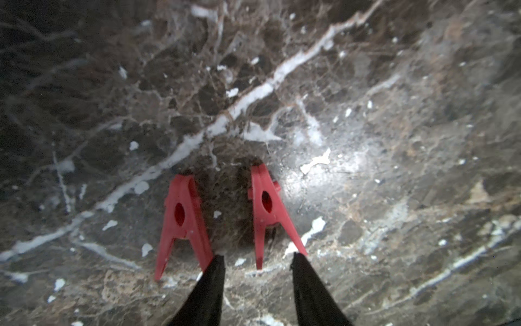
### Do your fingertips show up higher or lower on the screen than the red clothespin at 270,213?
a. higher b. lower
b. lower

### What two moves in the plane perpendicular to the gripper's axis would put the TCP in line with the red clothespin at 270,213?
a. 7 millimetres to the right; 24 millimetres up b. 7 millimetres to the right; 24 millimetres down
a. 7 millimetres to the right; 24 millimetres up

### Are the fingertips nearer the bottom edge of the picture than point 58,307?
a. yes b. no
b. no

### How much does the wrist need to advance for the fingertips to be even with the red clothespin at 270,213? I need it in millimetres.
7 millimetres

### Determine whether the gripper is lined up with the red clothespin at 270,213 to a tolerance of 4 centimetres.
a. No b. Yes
b. Yes

